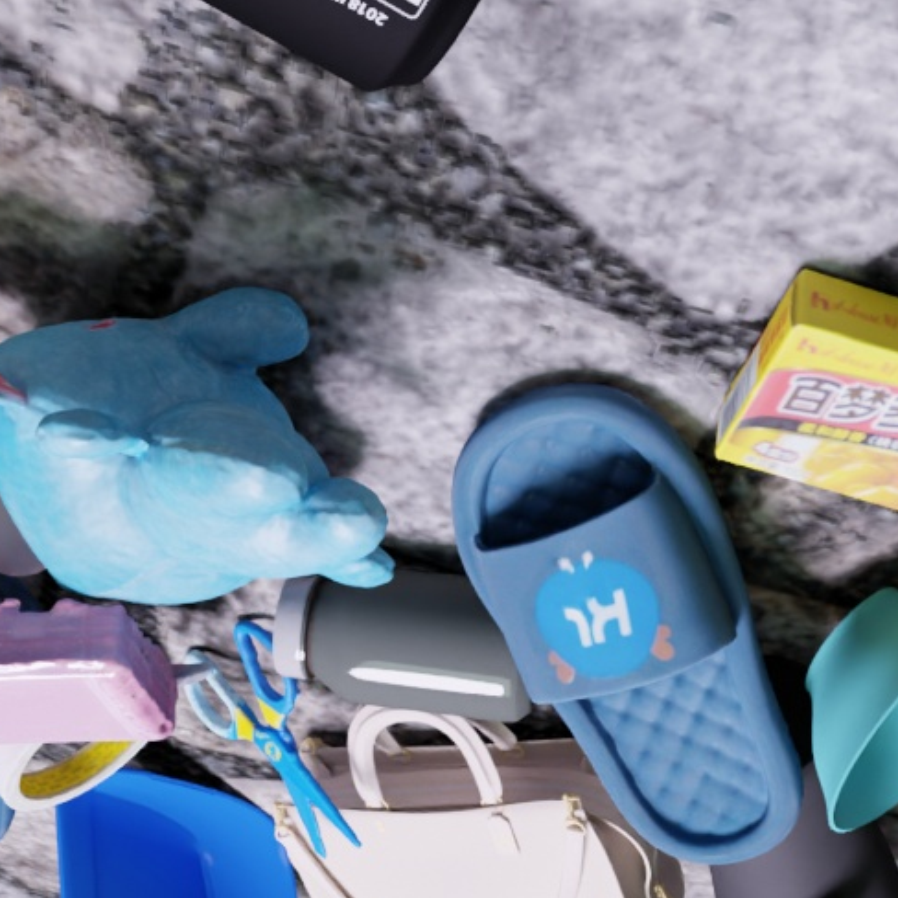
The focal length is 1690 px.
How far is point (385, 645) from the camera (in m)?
0.679
